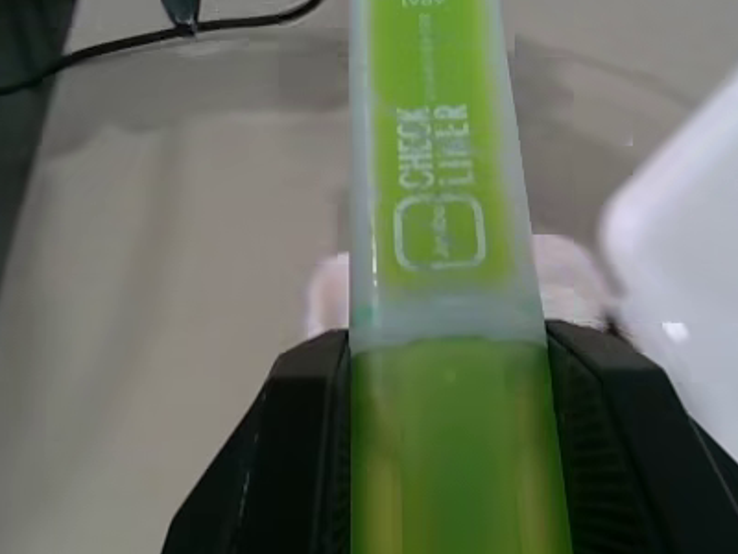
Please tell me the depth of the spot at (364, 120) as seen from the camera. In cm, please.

Approx. 11 cm

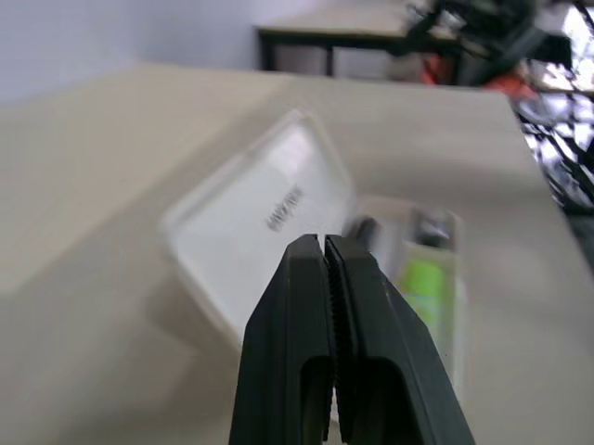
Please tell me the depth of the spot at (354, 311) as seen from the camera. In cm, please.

Approx. 7 cm

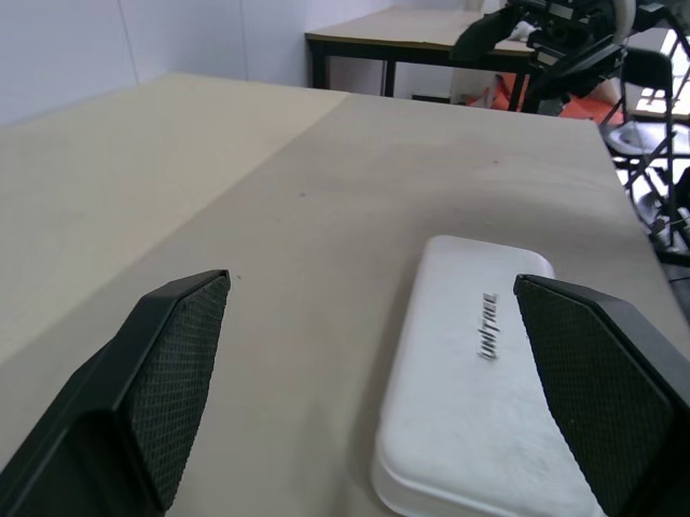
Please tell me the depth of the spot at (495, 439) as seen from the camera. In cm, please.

Approx. 16 cm

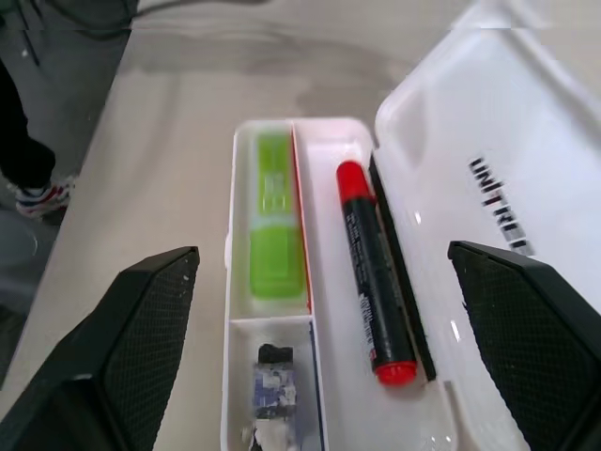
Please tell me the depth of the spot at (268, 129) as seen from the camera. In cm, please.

Approx. 23 cm

